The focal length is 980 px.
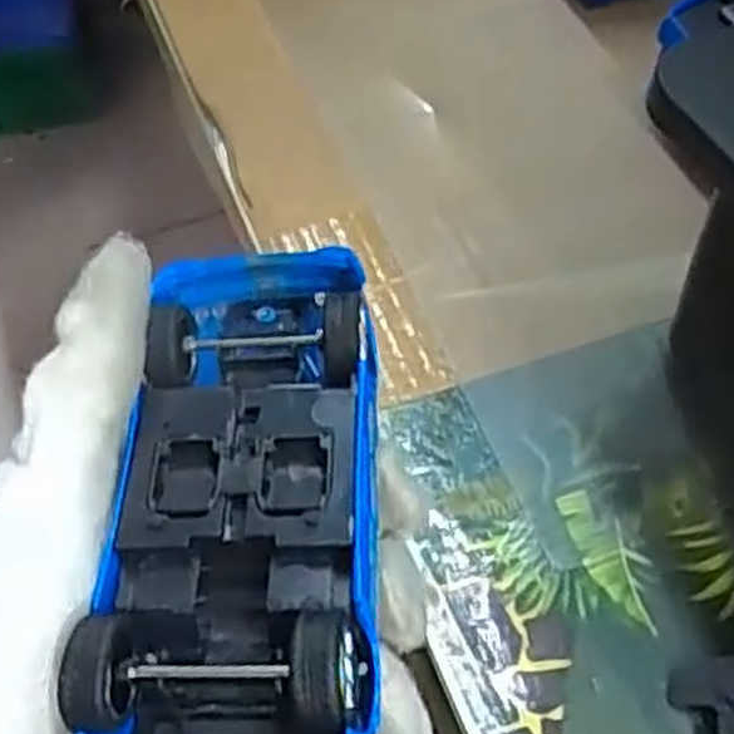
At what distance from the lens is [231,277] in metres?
0.24

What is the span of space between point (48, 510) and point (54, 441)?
14 millimetres

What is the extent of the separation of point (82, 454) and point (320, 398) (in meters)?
0.05

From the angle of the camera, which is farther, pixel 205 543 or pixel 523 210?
pixel 523 210

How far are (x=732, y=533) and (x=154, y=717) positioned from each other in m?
0.15

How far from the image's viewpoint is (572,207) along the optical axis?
1.018 ft

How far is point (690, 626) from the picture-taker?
0.24 meters

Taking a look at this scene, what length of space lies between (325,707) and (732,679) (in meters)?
0.10

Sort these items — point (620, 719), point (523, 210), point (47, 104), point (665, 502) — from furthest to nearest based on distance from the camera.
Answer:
point (47, 104) > point (523, 210) > point (665, 502) > point (620, 719)

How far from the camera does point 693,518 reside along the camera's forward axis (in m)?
0.26

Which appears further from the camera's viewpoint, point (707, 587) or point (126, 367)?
point (707, 587)

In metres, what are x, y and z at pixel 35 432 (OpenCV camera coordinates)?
(-0.065, 0.013, 0.191)

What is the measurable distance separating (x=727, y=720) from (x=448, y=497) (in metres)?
0.08

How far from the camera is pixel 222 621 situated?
7.66 inches

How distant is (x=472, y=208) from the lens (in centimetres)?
31.1

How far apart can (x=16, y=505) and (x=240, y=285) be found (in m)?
0.08

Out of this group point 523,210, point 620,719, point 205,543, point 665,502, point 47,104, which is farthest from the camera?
point 47,104

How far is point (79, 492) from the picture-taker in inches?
7.39

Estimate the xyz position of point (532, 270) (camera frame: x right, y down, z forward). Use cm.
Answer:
(4.9, -3.0, 29.8)

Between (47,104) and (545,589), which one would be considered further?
(47,104)

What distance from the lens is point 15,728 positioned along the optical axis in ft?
0.58

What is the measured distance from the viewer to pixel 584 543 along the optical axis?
0.822 ft

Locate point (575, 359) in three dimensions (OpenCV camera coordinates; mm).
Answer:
(58, -3, 280)
